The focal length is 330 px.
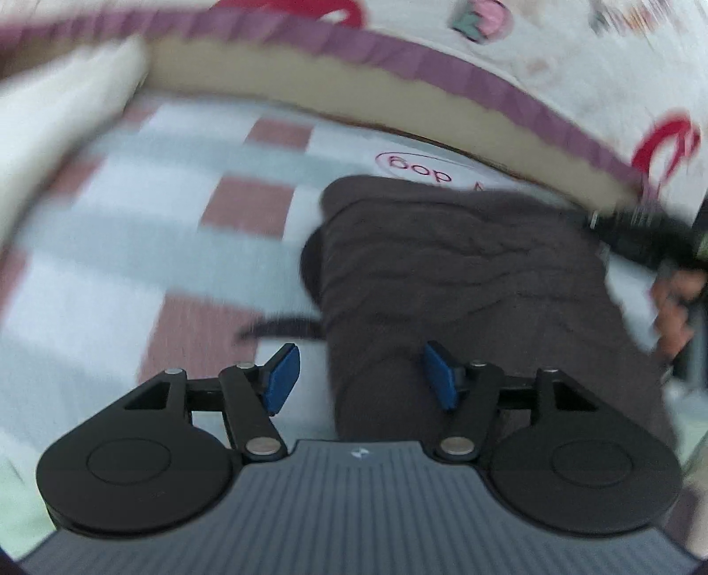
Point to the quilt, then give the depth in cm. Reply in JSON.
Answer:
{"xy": [553, 58], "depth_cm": 32.0}

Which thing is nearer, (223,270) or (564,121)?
(223,270)

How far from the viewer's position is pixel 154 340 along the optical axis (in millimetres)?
178

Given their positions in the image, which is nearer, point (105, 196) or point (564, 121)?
point (105, 196)

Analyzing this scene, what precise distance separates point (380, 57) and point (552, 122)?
0.270 metres

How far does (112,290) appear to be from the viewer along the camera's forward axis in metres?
0.187

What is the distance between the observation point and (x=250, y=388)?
8.6cm

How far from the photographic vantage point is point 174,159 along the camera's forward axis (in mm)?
284

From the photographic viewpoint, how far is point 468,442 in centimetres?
6.1

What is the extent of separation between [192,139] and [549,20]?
0.470m

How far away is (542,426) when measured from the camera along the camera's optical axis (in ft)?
0.199

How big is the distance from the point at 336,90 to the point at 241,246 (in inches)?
10.45

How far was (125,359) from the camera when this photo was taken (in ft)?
0.535

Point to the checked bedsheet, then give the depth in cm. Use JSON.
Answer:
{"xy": [248, 208], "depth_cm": 27.2}

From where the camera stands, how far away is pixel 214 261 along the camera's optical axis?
22.9 cm

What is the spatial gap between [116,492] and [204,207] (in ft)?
0.839

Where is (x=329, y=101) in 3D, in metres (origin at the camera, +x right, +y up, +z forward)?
(-0.039, 0.226, 0.396)

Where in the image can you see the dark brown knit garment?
(465,274)

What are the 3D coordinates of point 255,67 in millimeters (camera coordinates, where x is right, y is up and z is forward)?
(-133, 264, 353)

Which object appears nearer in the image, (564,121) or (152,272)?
(152,272)
